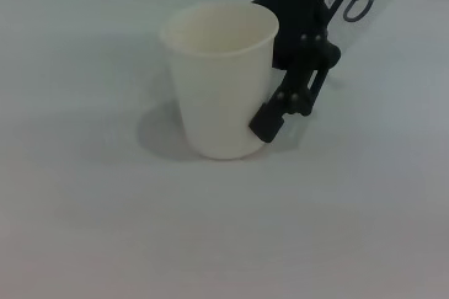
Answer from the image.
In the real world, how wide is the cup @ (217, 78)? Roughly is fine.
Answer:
59mm
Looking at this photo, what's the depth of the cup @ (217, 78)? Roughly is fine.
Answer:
429mm
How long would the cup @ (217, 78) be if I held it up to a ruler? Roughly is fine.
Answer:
98mm
